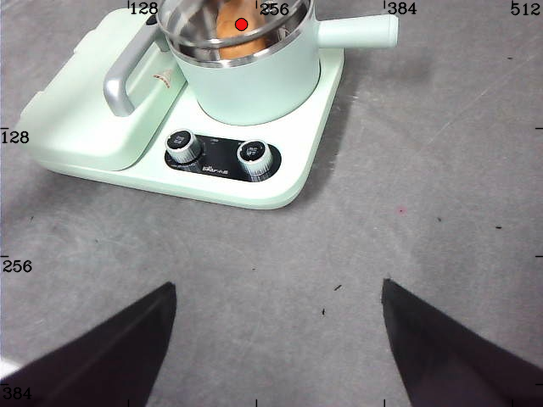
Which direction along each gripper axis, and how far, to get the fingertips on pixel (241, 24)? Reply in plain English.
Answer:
In the end effector's own frame, reaching pixel (241, 24) takes a move of 1 inch to the left, 4 inches up and 13 inches forward.
